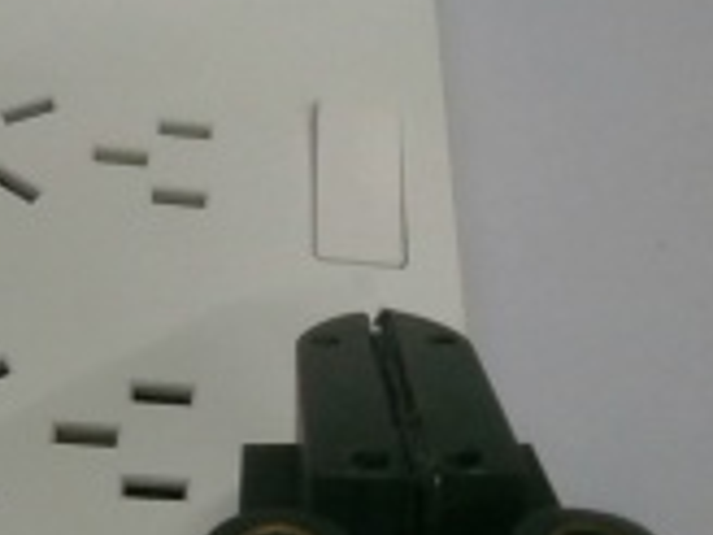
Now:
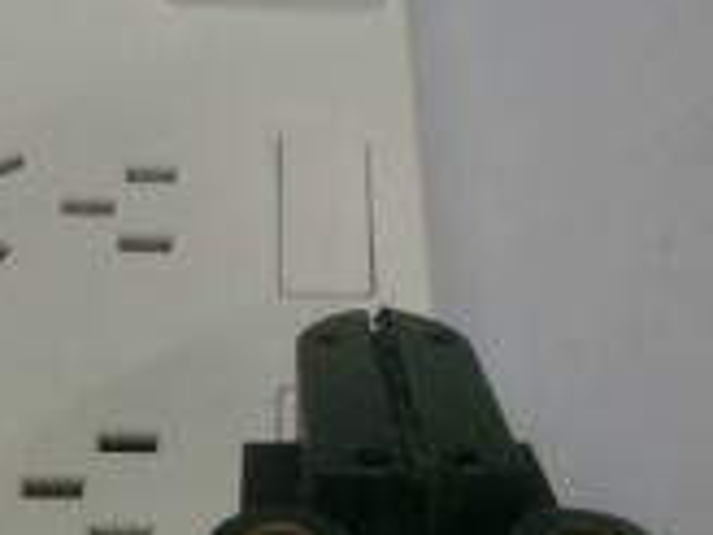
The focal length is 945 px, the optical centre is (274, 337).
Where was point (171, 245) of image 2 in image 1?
[205, 202]
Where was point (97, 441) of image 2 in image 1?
[132, 391]
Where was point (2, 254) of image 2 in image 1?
[32, 197]
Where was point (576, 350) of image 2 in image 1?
[578, 339]
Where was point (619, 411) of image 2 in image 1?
[619, 400]
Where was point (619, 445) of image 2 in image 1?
[618, 433]
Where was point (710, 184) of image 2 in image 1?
[704, 192]
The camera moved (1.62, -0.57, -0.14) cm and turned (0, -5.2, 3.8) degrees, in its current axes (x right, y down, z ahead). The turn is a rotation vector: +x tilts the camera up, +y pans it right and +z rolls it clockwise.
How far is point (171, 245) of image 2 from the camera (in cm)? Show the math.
In image 1: (205, 202)
Lens distortion: small
With the camera's turn undone = (205, 202) rotated by (0, 5.2, -3.8) degrees = (282, 204)
Shift in x = 282 - 171 = 111 px
Pixels from centre = 282 - 274 = 8 px
Depth = (focal length * move right - pixels from centre * move ahead) / shift = (945 * 1.62 - 8 * (-0.14)) / 111 = (1530.9 - (-1.12)) / 111 = 1532.02 / 111 = 13.8 cm
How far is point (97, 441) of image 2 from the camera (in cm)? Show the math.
In image 1: (132, 391)
Lens distortion: small
With the camera's turn undone = (132, 391) rotated by (0, 5.2, -3.8) degrees = (223, 397)
Shift in x = 223 - 97 = 126 px
Pixels from centre = 223 - 274 = -51 px
Depth = (focal length * move right - pixels from centre * move ahead) / shift = (945 * 1.62 - (-51) * (-0.14)) / 126 = (1530.9 - 7.14) / 126 = 1523.76 / 126 = 12.1 cm
